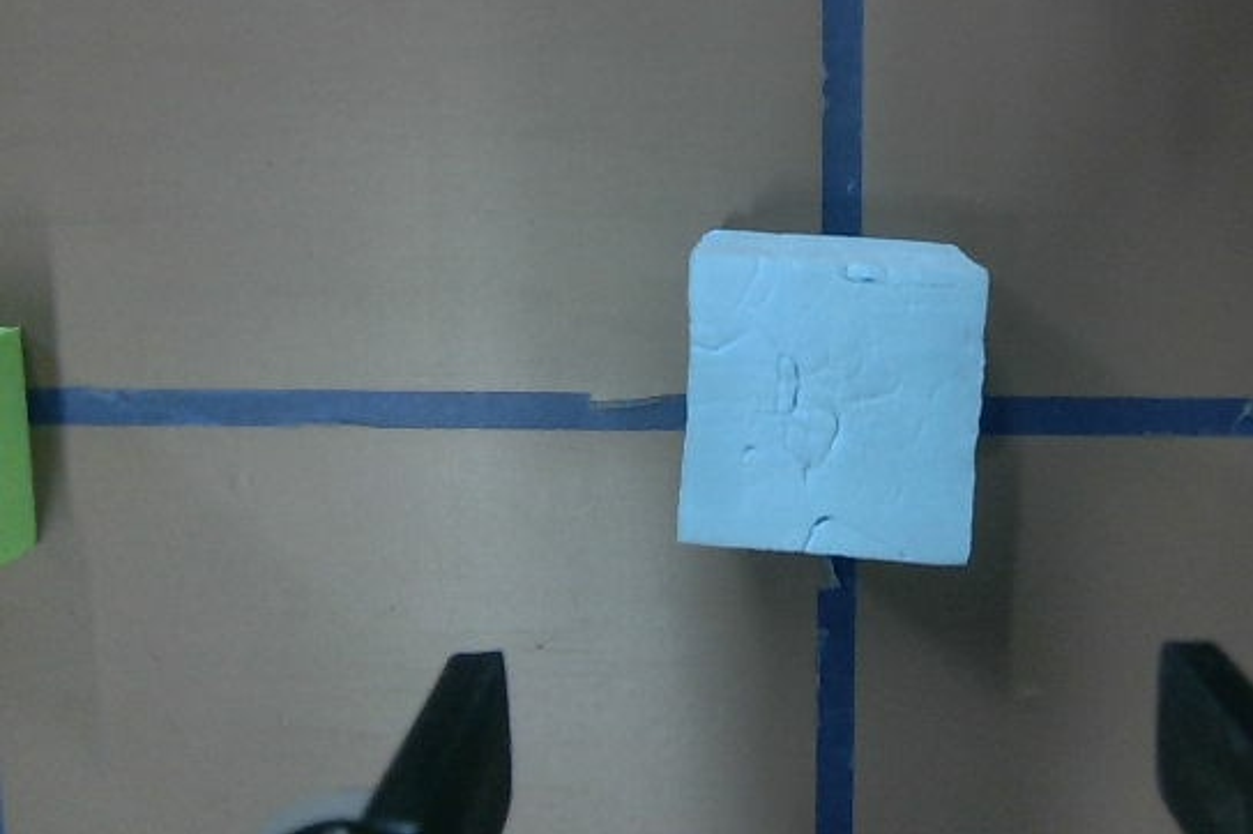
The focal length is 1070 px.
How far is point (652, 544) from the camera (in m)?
0.278
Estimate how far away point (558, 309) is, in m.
0.271
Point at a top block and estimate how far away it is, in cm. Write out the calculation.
Pixel: (837, 346)
Edge pixels: (690, 389), (980, 405)
Apparent size = √((980 − 690)² + (405 − 389)²) = 290 px
Physical size ≈ 5.6 cm
Depth = focal length × physical size / apparent size = 1070 × 5.6 / 290 = 20.7 cm
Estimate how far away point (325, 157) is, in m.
0.270
